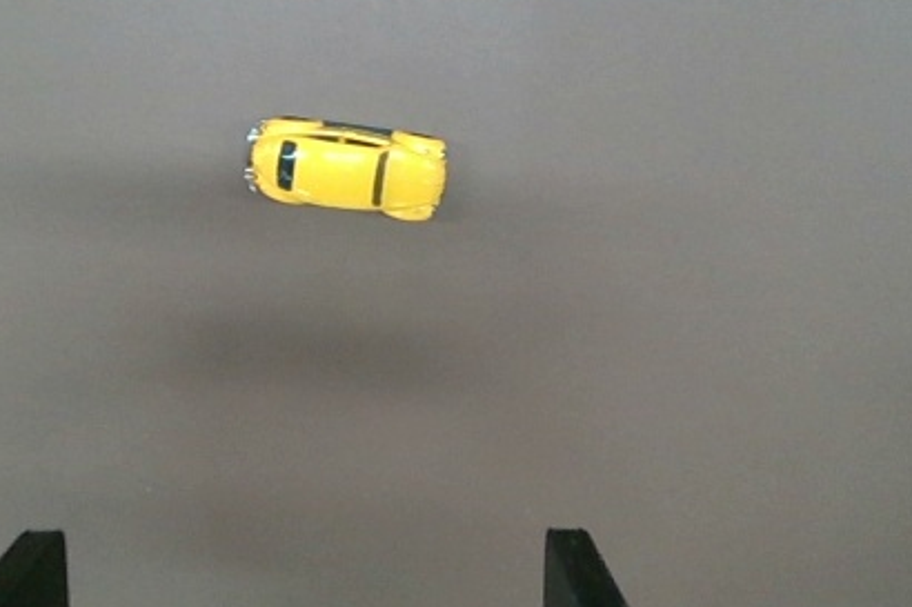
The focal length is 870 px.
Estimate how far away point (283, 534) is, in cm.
53.9
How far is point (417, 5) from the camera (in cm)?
47.1
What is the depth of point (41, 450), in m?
0.522
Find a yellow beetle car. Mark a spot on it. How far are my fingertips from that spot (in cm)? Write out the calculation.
Where the fingertips would meet: pixel (308, 551), depth ≈ 16.4 cm
Yellow beetle car: pixel (303, 161), depth ≈ 45.4 cm
Ahead = object depth − fingertip depth = 45.4 − 16.4 = 29.0 cm
Right of the fingertips ≈ -2.1 cm
Down from the fingertips ≈ -9.6 cm
Straight-line distance = √(ahead² + right² + down²) = √(29.0² + (-2.1)² + (-9.6)²) = 30.6 cm
